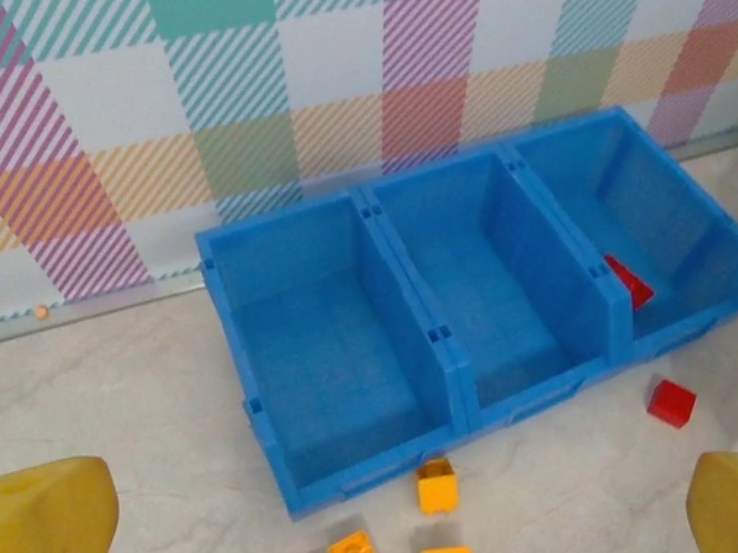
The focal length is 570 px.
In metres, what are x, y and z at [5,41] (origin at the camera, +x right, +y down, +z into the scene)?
(-0.247, -0.160, 0.396)

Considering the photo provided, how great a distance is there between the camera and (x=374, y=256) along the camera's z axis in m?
0.51

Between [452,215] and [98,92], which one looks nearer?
[98,92]

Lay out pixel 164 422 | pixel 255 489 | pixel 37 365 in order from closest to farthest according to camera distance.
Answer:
pixel 255 489
pixel 164 422
pixel 37 365

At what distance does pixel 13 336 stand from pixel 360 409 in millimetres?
359

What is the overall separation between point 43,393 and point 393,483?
1.096 ft

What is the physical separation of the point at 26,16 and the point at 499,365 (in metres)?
0.47

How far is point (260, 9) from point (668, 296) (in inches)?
19.04

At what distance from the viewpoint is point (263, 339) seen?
0.56m

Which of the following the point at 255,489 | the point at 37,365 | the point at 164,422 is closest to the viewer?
the point at 255,489

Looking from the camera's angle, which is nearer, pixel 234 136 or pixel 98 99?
pixel 98 99

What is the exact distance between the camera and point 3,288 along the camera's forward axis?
575 mm

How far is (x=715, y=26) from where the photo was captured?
0.60 metres

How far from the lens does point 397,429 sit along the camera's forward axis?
0.51m

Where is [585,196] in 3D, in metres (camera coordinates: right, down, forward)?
(0.257, -0.095, 0.664)

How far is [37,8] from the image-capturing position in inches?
15.19

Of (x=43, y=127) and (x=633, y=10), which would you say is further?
(x=633, y=10)

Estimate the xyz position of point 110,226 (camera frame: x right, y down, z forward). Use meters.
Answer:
(-0.247, -0.048, 0.556)

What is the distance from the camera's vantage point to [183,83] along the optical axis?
462mm

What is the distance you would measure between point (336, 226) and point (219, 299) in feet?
0.45

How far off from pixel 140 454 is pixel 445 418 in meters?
0.27

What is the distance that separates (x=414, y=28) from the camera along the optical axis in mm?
488

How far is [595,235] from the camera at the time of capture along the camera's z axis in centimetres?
63.6
